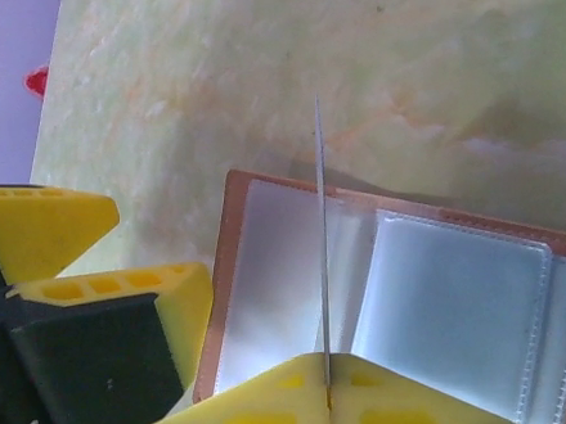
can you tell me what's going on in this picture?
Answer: yellow gripper fingers hold a thin needle-like piece over an open holder with clear plastic sleeves and a brown edge, on a mottled greenish surface.
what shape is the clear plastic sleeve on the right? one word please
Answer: rectangular
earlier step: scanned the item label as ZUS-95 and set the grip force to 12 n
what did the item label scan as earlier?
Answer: ZUS-95
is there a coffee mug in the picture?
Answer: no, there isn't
What's the depth to the spot at pixel x=210, y=177? Use a full sentence.
Answer: Looking through the camera, the spot at pixel x=210, y=177 is about 263 millimetres away.
